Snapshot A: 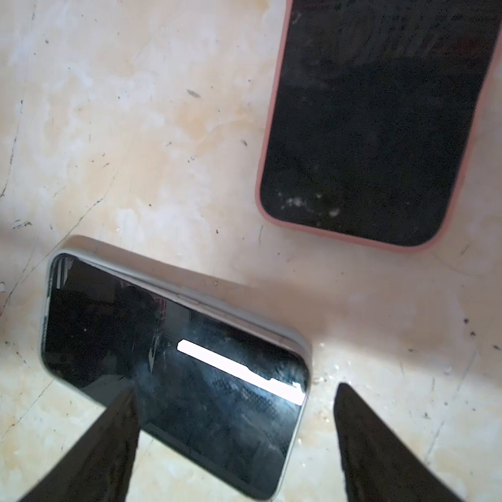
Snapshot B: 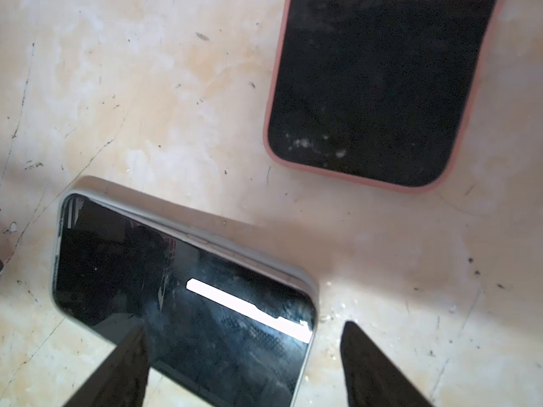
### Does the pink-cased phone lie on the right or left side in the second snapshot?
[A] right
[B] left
A

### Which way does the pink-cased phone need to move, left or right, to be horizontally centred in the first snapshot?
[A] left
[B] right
A

